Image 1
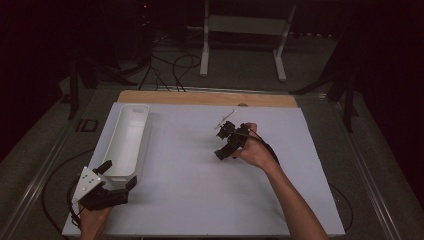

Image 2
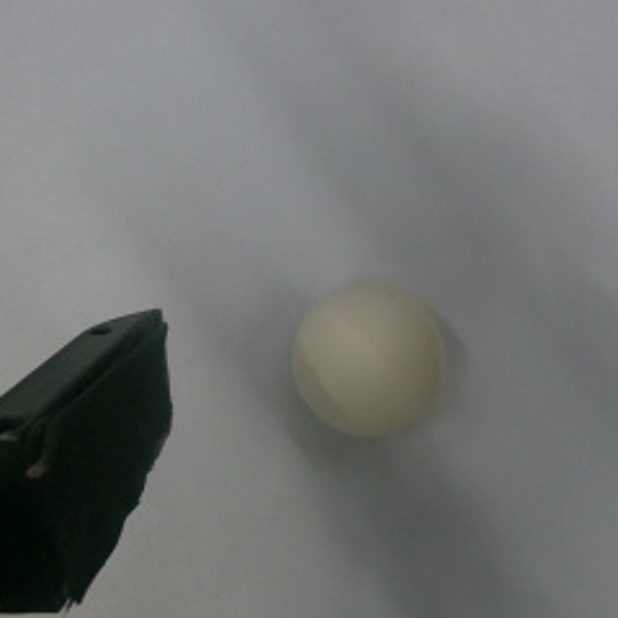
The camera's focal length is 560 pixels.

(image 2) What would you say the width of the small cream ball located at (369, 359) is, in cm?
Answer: 3.9 cm
